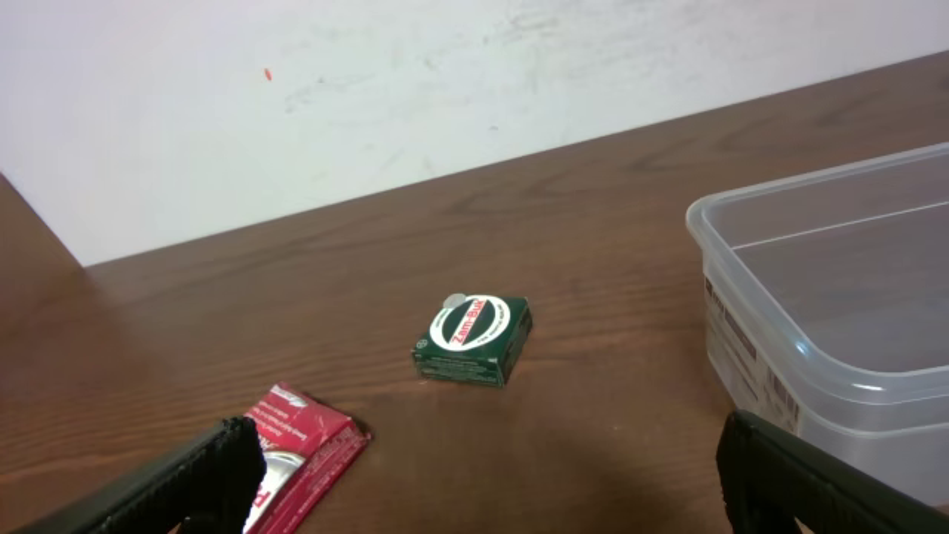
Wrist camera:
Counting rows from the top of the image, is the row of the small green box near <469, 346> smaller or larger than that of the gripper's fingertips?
smaller
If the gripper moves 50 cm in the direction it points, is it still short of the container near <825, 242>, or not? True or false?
false
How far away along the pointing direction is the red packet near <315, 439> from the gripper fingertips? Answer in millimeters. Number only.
128
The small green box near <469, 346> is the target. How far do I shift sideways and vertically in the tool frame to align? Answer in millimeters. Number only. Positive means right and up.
[-5, -110]
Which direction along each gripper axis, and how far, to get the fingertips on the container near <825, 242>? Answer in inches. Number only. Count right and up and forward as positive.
[8.0, -1.5, 7.4]
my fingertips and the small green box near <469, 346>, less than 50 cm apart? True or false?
true
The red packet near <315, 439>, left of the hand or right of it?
left
